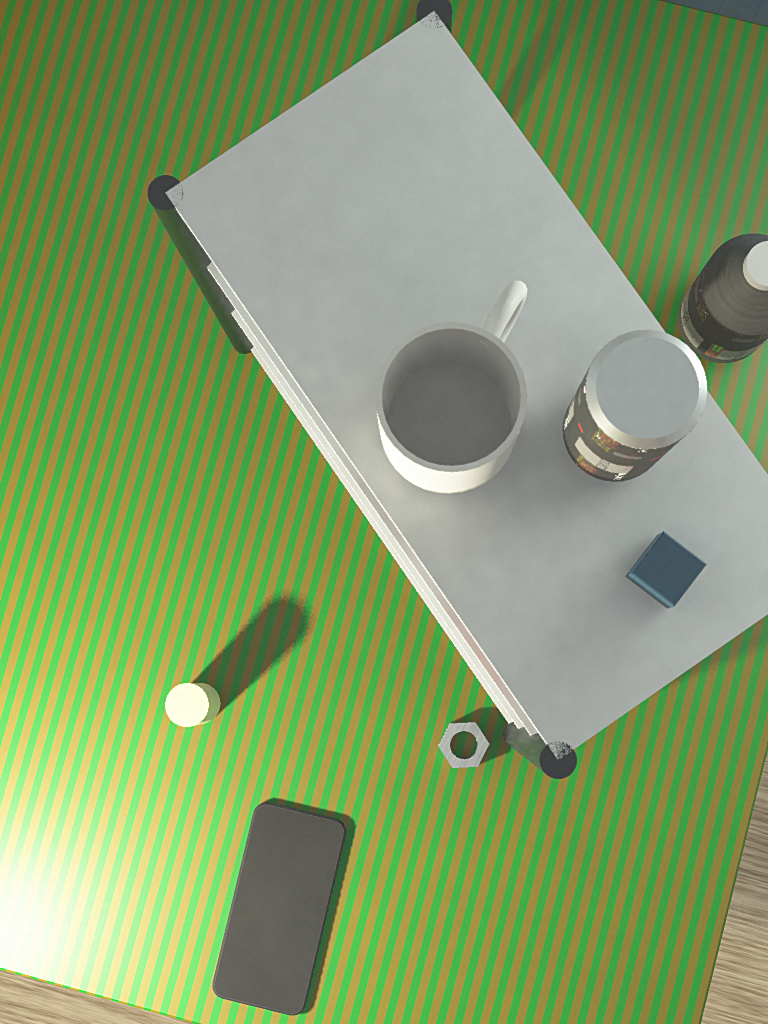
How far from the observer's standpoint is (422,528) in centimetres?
87.9

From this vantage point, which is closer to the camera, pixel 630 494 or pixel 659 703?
pixel 630 494

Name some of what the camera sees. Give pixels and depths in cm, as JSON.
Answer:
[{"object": "cube", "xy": [666, 570], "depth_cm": 84.7}, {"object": "nut", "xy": [475, 756], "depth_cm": 124.7}]

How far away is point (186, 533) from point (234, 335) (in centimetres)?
15.9

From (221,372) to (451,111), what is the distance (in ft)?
1.441

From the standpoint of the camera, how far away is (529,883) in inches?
49.38

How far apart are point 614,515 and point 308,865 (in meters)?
0.485

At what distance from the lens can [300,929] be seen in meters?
1.247

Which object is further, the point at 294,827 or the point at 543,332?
the point at 294,827

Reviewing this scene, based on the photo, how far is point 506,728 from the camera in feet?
4.064

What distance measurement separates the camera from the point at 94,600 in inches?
50.46

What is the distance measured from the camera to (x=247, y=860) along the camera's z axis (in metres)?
1.252

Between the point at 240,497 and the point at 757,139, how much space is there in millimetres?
477

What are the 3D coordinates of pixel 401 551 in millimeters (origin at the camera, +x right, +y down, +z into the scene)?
(12, 26, 1140)

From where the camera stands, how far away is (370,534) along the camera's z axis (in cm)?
128.2

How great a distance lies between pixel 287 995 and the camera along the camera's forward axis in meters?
1.243

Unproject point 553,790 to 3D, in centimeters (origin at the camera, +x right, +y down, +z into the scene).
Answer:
(12.4, 20.4, 126.0)
